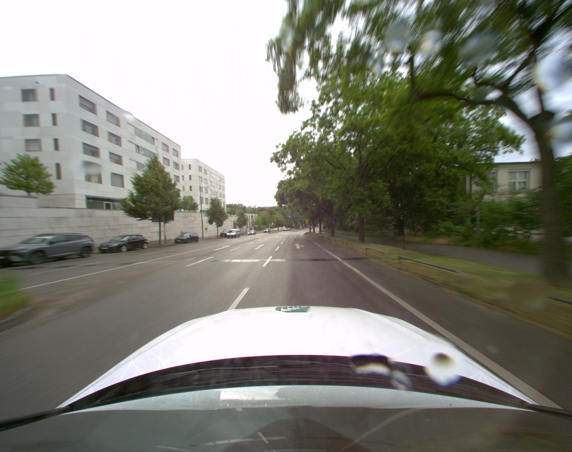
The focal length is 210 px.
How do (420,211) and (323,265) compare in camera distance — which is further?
(420,211)

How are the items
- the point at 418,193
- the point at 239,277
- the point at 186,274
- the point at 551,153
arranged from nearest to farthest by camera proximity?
1. the point at 551,153
2. the point at 239,277
3. the point at 186,274
4. the point at 418,193

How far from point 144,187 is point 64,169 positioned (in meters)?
12.2

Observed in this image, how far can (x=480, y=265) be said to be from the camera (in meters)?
7.03

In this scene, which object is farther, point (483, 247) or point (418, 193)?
point (418, 193)

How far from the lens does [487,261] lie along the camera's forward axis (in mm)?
7809

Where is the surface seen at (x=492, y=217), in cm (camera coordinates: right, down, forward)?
(873, -33, 922)

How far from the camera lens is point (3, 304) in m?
3.61

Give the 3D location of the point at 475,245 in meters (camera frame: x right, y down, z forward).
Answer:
(9.81, 1.06, 11.33)

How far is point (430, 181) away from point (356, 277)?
46.7ft

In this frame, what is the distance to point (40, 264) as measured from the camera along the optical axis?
11808 millimetres

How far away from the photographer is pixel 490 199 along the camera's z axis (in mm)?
22239

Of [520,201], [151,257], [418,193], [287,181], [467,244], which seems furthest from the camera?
[287,181]

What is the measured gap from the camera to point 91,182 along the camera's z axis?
28.5 m

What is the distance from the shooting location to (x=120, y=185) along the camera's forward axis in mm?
33286

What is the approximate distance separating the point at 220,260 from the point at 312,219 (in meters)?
41.6

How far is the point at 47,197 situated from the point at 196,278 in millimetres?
33154

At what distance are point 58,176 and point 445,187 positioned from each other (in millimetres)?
40958

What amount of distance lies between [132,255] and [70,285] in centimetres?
1100

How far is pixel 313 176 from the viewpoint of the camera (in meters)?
13.3

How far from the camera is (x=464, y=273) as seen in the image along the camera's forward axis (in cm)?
553

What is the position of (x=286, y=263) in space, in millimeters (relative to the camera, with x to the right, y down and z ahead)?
(-135, 1690, 9535)

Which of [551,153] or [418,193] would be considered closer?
[551,153]
